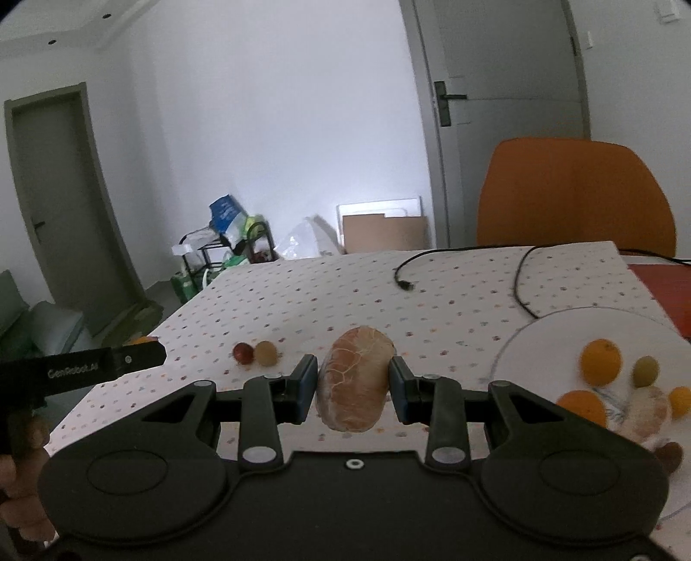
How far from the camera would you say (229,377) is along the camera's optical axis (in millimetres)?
321

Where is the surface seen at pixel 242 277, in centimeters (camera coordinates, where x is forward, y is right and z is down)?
(56.3, -20.5, -1.5)

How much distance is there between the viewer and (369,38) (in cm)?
130.2

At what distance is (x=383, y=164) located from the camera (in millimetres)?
1631

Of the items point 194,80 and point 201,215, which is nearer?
point 194,80

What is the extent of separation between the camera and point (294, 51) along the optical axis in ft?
4.650

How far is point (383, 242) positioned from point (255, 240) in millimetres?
780

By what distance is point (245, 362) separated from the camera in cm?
33.3

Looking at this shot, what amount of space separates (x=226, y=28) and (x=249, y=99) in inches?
21.83

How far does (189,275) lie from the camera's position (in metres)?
2.063

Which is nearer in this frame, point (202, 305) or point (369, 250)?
point (202, 305)

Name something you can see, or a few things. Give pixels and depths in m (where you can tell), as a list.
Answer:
- green fruit [645, 370]
- yellow-green fruit [264, 353]: 0.325 m
- red fruit [242, 353]: 0.330 m
- white plate [536, 337]: 0.240 m

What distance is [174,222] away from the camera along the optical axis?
218.8cm

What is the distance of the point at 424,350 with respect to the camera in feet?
1.006

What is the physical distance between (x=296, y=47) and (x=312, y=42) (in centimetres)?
9.8

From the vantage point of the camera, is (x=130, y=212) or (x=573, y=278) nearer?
(x=573, y=278)

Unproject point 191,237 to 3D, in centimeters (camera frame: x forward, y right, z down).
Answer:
(194.2, -109.8, -32.5)

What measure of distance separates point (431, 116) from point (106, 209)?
8.318 feet
